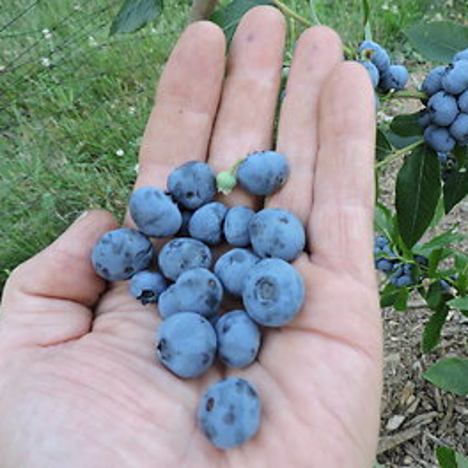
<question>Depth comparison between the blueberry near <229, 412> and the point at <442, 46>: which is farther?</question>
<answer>the point at <442, 46></answer>
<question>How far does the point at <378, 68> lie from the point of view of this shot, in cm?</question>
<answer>25.8 centimetres</answer>
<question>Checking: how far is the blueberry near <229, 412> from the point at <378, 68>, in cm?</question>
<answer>10.6 centimetres</answer>
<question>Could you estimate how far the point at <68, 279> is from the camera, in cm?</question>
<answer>24.9 centimetres</answer>
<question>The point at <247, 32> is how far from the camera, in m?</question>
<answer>0.272 metres</answer>
